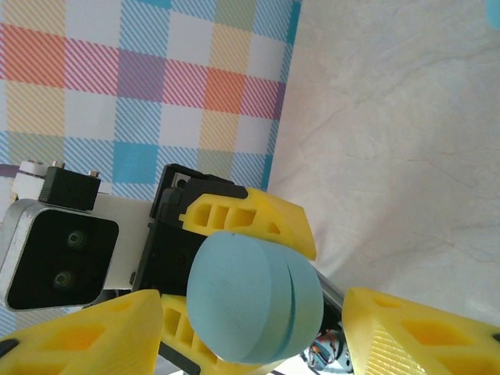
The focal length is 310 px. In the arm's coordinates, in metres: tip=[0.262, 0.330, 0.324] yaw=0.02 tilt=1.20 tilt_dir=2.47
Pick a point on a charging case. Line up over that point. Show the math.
Charging case: pixel (254, 297)
Where the gripper would land: (251, 304)
Offset right in the image ≈ 0.002 m
Offset up in the image ≈ 0.002 m
Image right, in the arm's axes = (cos(yaw), sin(yaw)) = (cos(0.02), sin(0.02)) = (1.000, 0.020)
Image up, in the arm's axes = (-sin(yaw), cos(yaw)) = (-0.020, 1.000)
Move = offset right × image right + offset up × image up = 0.002 × (1.000, 0.020) + 0.002 × (-0.020, 1.000) = (0.002, 0.002) m
Target = tip + move = (0.262, 0.330) + (0.002, 0.002) = (0.264, 0.332) m
Length of the move = √(0.002² + 0.002²) = 0.003 m
Lined up already (within 0.02 m)? 0.003 < 0.02, so yes
